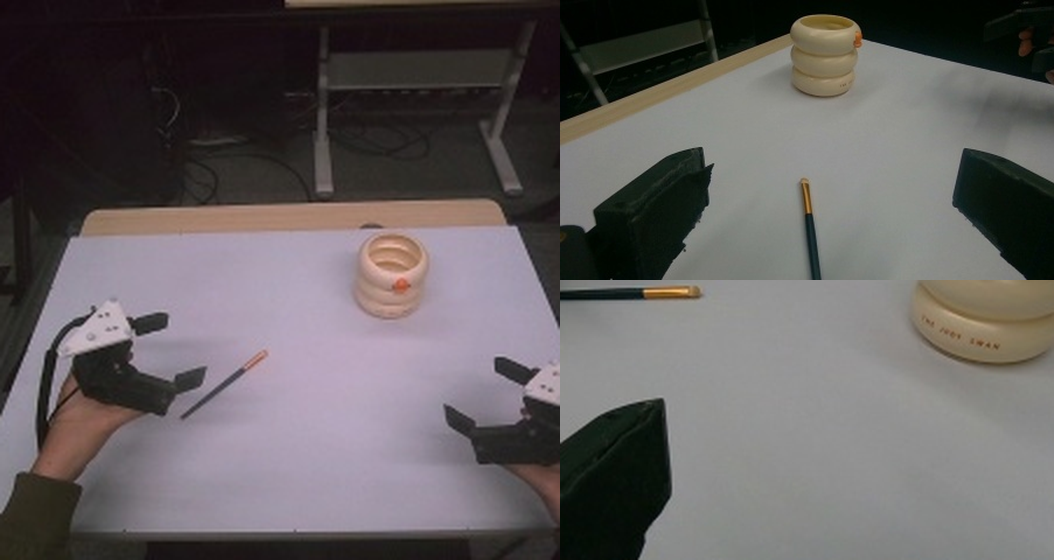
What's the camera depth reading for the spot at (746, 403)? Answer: 0.255 m.
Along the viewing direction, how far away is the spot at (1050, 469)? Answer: I'd say 0.212 m.
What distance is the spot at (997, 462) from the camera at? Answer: Close to 0.216 m.
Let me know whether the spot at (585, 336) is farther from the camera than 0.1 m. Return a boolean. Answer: true
